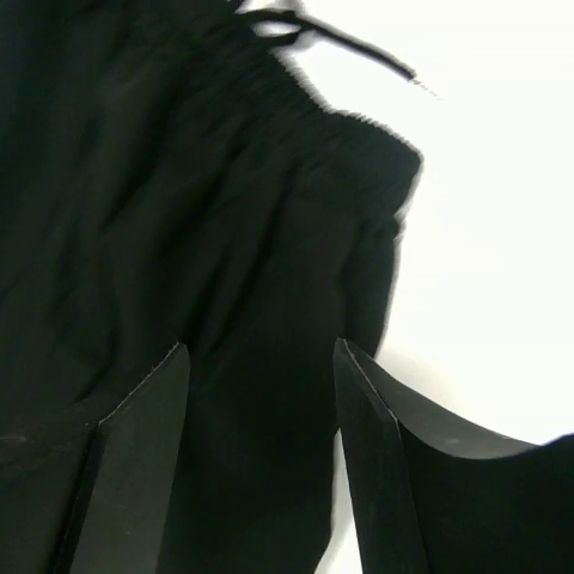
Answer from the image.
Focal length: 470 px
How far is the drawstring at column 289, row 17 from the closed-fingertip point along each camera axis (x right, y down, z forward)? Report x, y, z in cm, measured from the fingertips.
(1.0, -15.0, 7.4)
